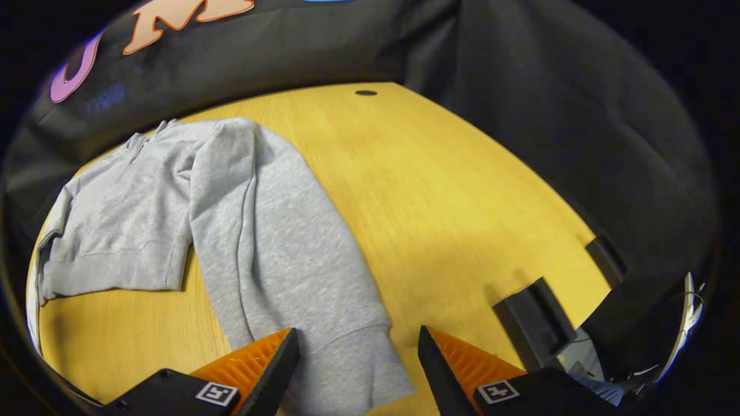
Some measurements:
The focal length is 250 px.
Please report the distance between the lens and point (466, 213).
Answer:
Measured from the camera, point (466, 213) is 24.0 centimeters away.
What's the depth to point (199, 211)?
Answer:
Measured from the camera, point (199, 211) is 19.0 centimeters away.
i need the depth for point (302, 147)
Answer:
Point (302, 147) has a depth from the camera of 33.6 centimeters.
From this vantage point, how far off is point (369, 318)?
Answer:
Point (369, 318) is at a depth of 14.2 centimeters.
